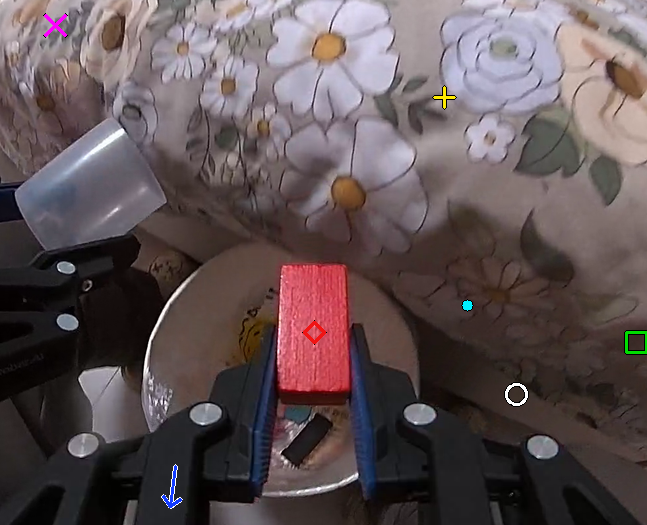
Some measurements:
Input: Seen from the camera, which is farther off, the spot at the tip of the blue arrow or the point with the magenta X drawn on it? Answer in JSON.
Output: {"result": "point with the magenta X drawn on it"}
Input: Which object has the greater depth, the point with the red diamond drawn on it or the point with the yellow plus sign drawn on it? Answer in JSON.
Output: {"result": "point with the yellow plus sign drawn on it"}
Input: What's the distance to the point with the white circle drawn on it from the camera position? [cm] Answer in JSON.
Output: {"result_cm": 51.9}
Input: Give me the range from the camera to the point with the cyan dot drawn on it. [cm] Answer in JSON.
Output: {"result_cm": 22.0}
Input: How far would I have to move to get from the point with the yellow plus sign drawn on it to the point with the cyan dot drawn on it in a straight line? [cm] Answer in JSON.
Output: {"result_cm": 11.6}
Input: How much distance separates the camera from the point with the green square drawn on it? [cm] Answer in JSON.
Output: {"result_cm": 16.0}
